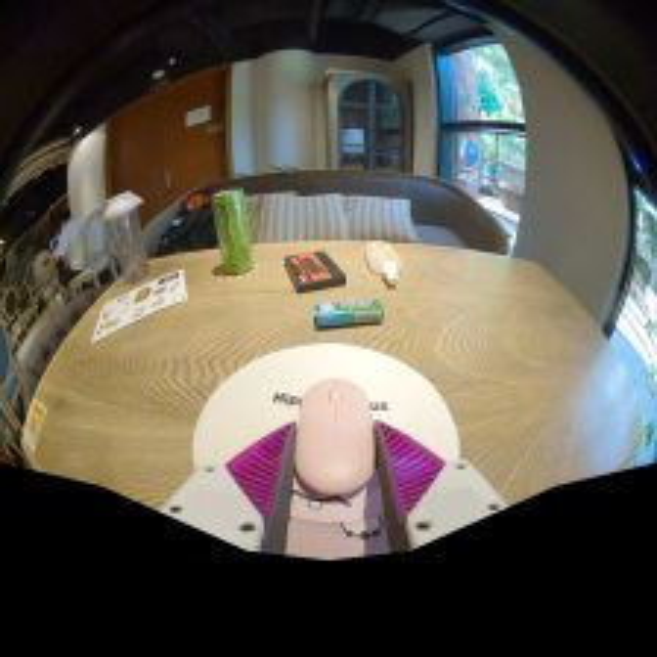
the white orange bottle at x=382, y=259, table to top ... 2.5 cm.
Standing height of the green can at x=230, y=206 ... 14.4 cm.
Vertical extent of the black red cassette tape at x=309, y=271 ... 1.7 cm.
